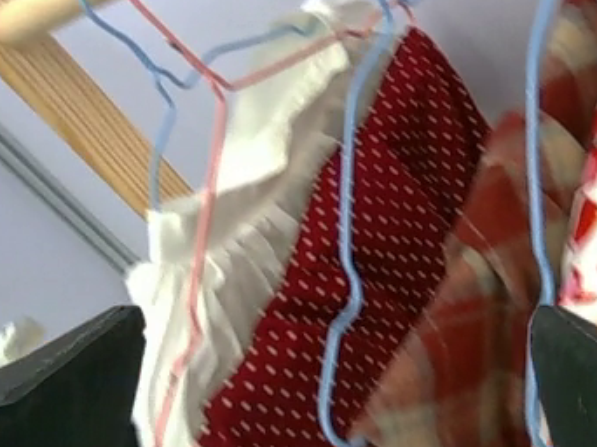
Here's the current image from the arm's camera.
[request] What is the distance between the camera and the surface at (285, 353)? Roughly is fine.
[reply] 43 cm, roughly.
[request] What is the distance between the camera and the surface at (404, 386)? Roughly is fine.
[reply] 37 cm, roughly.
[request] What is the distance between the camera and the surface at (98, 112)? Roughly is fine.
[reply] 51 cm, roughly.
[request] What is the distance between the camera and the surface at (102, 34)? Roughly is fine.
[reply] 80 cm, roughly.
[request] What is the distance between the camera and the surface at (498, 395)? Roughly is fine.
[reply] 40 cm, roughly.
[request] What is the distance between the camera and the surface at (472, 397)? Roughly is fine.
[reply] 39 cm, roughly.
